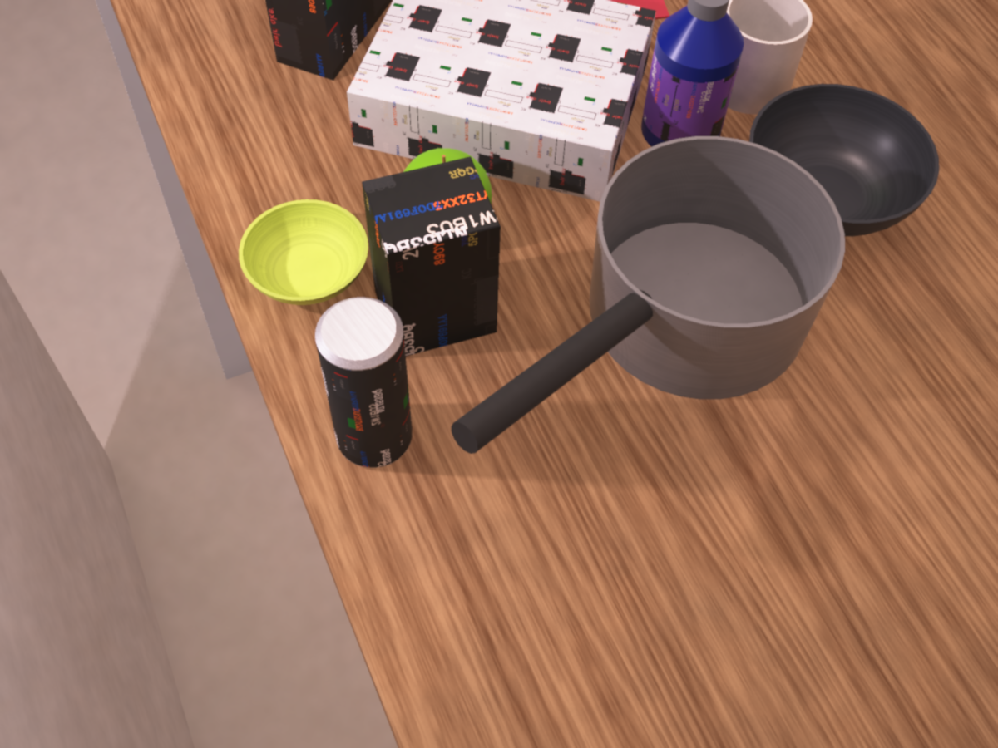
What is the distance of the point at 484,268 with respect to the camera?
76.9 cm

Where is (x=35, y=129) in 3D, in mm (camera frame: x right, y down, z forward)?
(-889, -469, 2164)

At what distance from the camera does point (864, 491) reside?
0.78 metres

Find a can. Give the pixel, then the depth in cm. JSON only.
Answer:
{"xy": [366, 380], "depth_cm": 67.9}

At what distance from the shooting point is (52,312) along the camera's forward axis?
193.8 cm

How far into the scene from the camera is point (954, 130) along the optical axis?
964 millimetres

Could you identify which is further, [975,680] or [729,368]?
[729,368]

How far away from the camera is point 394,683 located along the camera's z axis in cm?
70.0

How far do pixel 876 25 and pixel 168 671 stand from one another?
3.979 ft

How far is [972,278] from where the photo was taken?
34.60 inches

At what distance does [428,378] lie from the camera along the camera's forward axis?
32.24 inches

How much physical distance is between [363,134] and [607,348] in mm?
324

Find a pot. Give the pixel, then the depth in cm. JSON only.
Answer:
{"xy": [695, 262], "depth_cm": 87.6}

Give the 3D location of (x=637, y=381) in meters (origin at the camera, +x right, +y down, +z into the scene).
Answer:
(0.101, 0.005, 0.822)

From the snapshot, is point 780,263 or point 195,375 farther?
point 195,375

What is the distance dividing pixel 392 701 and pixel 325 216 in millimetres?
375

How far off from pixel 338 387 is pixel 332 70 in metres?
0.39

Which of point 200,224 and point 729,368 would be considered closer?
point 729,368

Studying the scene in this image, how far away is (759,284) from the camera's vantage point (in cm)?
86.6
